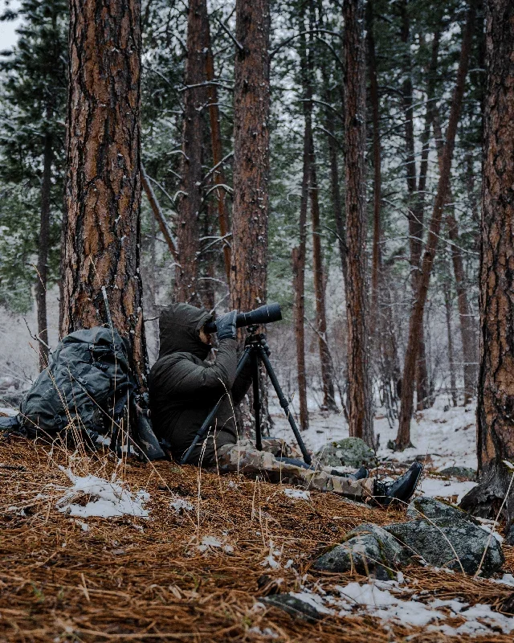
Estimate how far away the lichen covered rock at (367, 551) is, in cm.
185.8
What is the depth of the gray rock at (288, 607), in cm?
141.3
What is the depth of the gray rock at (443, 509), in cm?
264.1
